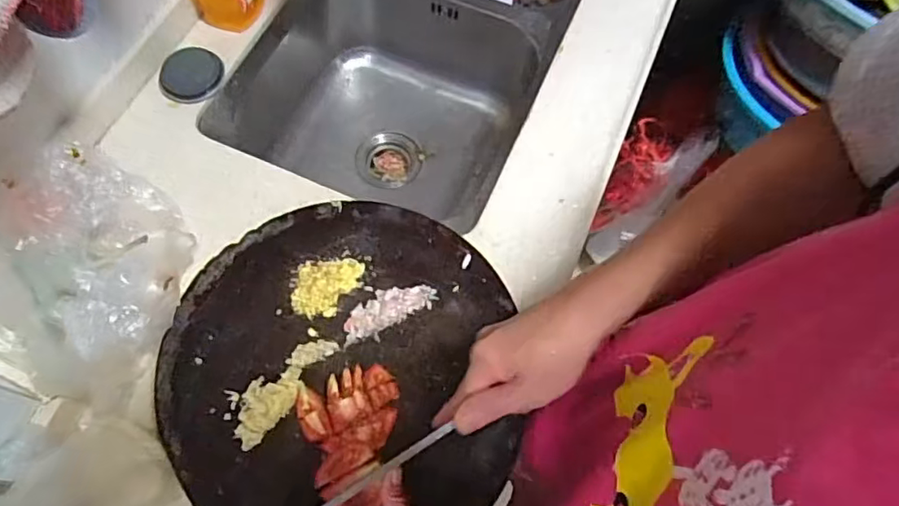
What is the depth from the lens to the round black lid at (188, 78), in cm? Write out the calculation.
Edge pixels: (158, 74), (224, 74)
Real span across the line of sight ≈ 8.7 cm
Span in pixels = 224 - 158 = 66 px
Focal length ≈ 580 px
Depth = focal length × real span / span in pixels = 580 × 8.7 / 66 = 76.5 cm
